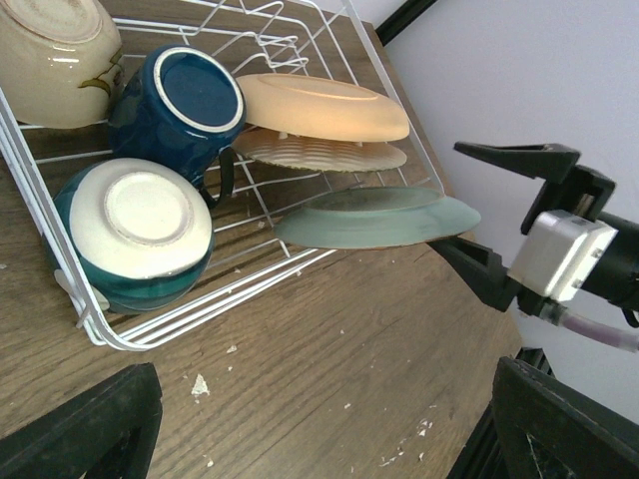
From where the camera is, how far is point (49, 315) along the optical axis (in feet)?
0.879

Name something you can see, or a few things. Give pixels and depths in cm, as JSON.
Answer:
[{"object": "cream bowl", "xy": [50, 45], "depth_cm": 25.7}, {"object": "dark blue mug", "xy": [185, 95], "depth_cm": 28.1}]

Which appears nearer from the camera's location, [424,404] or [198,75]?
[198,75]

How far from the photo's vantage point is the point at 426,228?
12.28 inches

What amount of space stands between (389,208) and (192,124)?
0.167 meters

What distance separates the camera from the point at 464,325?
0.629 meters

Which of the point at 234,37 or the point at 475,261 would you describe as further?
the point at 234,37

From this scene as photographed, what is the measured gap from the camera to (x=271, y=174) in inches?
17.93

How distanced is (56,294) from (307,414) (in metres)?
0.240

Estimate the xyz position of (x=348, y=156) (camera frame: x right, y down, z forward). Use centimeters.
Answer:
(2.2, -7.6, 34.2)

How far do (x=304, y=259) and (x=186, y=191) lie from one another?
186 millimetres

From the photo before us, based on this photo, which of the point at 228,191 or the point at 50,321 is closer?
the point at 50,321

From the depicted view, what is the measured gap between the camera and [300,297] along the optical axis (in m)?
0.422

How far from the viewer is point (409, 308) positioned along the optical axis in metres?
0.545

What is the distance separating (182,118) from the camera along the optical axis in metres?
0.274

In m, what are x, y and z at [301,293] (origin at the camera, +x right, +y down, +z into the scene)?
(-0.024, 0.055, 0.425)

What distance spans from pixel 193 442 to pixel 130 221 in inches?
7.06

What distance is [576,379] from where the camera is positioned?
77.0 centimetres
